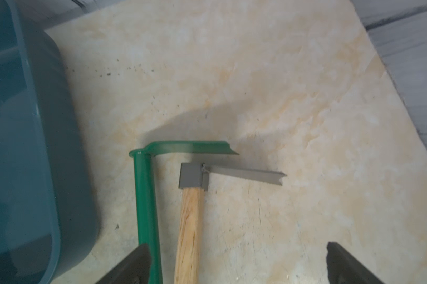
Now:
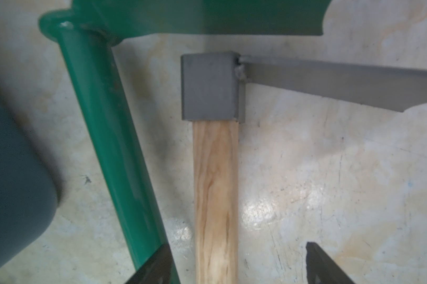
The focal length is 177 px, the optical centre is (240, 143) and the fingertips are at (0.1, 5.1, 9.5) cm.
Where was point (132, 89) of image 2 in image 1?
[155, 175]
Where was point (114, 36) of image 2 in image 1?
[154, 154]
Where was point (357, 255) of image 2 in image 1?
[281, 279]
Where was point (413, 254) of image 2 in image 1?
[315, 276]
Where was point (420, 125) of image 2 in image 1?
[294, 192]
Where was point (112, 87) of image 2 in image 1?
[150, 175]
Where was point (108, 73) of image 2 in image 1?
[149, 169]
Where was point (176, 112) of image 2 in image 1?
[176, 186]
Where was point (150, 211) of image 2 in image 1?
[155, 243]
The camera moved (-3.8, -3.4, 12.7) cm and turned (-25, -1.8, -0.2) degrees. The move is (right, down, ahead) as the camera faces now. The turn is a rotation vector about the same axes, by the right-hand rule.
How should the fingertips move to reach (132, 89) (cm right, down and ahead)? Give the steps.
Same point in image 1: (155, 175)
Lens distortion: small
With the camera's turn undone = (155, 175) rotated by (25, 1.8, 0.2) degrees = (160, 96)
Parallax in x = 160 - 132 = 28 px
Pixels from centre = 160 - 240 = -80 px
Depth = (focal length * move right - pixels from centre * move ahead) / parallax = (177 * (-3.8) - (-80) * 12.7) / 28 = (-672.6 - (-1016)) / 28 = 343.4 / 28 = 12.3 cm
Right of the camera ≈ -7.5 cm
Down from the camera ≈ -3.6 cm
Offset = (right, down, depth) - fingertips = (-7.5, -3.6, 12.3) - (0.1, 5.1, 9.5) = (-7.6, -8.7, 2.8) cm
Would the fingertips close on that exact spot? no
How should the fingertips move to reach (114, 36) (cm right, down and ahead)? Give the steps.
Same point in image 1: (154, 154)
Lens distortion: small
With the camera's turn undone = (154, 154) rotated by (25, 1.8, 0.2) degrees = (155, 74)
Parallax in x = 155 - 114 = 41 px
Pixels from centre = 155 - 240 = -85 px
Depth = (focal length * move right - pixels from centre * move ahead) / parallax = (177 * (-3.8) - (-85) * 12.7) / 41 = (-672.6 - (-1079.5)) / 41 = 406.9 / 41 = 9.9 cm
Right of the camera ≈ -7.1 cm
Down from the camera ≈ -5.6 cm
Offset = (right, down, depth) - fingertips = (-7.1, -5.6, 9.9) - (0.1, 5.1, 9.5) = (-7.2, -10.7, 0.4) cm
Would the fingertips close on that exact spot? no
